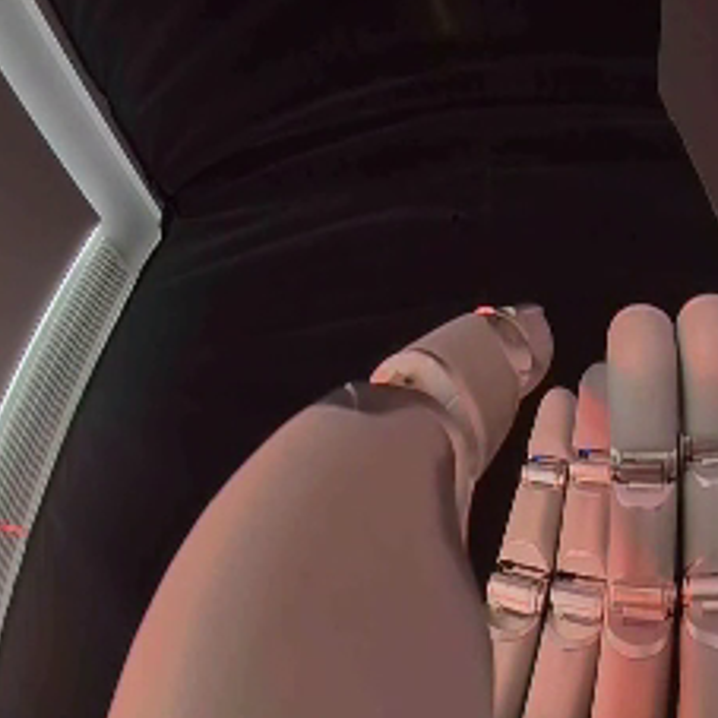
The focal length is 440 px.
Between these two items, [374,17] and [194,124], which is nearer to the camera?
[374,17]

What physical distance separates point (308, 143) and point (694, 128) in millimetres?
1107

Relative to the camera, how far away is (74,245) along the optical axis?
1.357m

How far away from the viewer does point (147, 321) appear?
4.316 ft

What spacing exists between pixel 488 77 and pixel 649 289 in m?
0.653

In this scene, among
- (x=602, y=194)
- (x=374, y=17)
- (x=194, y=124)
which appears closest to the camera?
(x=602, y=194)

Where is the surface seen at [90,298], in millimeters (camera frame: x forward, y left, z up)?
(1366, 922, 207)

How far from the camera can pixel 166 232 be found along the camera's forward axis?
1.593 m

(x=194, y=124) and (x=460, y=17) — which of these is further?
(x=194, y=124)

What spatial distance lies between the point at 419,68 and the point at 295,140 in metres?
0.425

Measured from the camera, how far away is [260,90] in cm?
130.1

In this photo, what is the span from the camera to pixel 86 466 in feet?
3.554

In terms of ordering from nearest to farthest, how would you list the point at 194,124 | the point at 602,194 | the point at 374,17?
the point at 602,194 → the point at 374,17 → the point at 194,124

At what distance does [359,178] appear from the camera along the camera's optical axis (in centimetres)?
117.0

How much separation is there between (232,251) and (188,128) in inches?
19.95

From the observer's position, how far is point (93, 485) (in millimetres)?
1030

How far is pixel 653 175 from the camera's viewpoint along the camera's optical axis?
2.617ft

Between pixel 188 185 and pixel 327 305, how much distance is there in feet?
3.131

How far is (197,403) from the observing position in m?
0.999

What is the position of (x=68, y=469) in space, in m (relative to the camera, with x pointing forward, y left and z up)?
(1.121, 0.873, -0.208)

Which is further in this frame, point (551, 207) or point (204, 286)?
point (204, 286)

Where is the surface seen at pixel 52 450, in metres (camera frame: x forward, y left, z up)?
(1.146, 0.947, -0.164)

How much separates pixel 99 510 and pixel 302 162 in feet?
3.150
